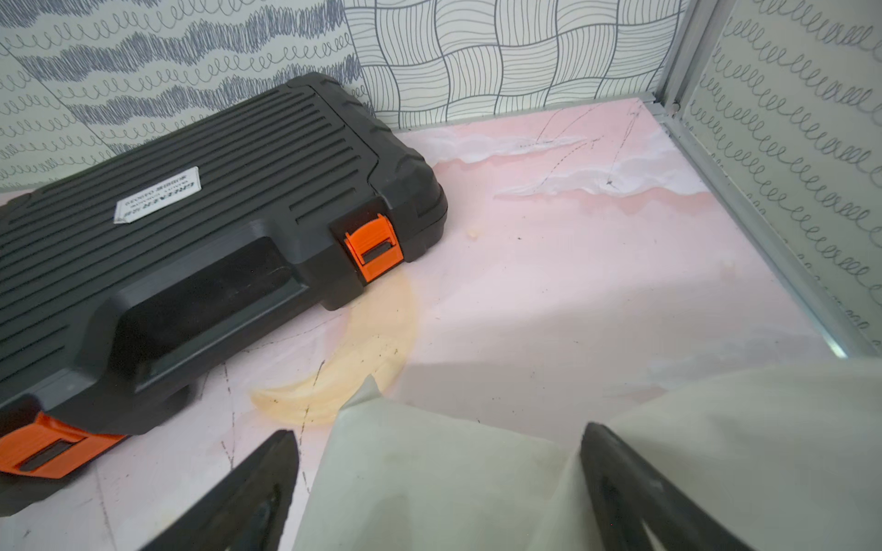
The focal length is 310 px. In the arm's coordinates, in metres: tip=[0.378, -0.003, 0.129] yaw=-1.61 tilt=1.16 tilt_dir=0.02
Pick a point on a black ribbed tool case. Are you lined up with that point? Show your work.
Black ribbed tool case: pixel (163, 255)
Spot straight below the gripper: (464, 493)
Error right in the picture: about -0.204 m
Error up in the picture: about 0.124 m
Picture right, in the arm's axes = (cos(yaw), sin(yaw)) = (cos(-1.61), sin(-1.61)) = (-0.039, -0.999)
Picture up, in the arm's axes = (-sin(yaw), cos(yaw)) = (0.999, -0.039)
Move = error right * picture right + error up * picture up = -0.204 * (-0.039, -0.999) + 0.124 * (0.999, -0.039) = (0.132, 0.199) m
New position = tip + move = (0.378, -0.003) + (0.132, 0.199) = (0.510, 0.196) m
Length of the move = sqrt(0.132^2 + 0.199^2) = 0.239 m
Lined up (within 0.02 m)? 0.239 >= 0.02, so no
